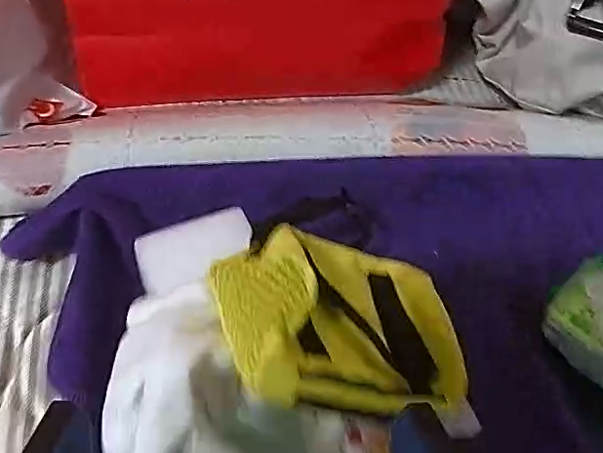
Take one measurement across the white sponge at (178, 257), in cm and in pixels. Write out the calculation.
Actual size ≈ 4.9 cm
Opposite edges: (139, 270), (251, 234)
Apparent size = √((251 − 139)² + (270 − 234)²) = 118 px
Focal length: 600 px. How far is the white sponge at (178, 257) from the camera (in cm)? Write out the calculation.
Distance from the camera = focal length × actual size / apparent size = 600 × 4.9 / 118 = 24.9 cm
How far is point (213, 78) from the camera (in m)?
0.347
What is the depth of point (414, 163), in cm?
29.4
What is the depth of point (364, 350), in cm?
20.8
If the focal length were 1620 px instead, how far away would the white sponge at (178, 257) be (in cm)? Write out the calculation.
Distance from the camera = focal length × actual size / apparent size = 1620 × 4.9 / 118 = 67.3 cm
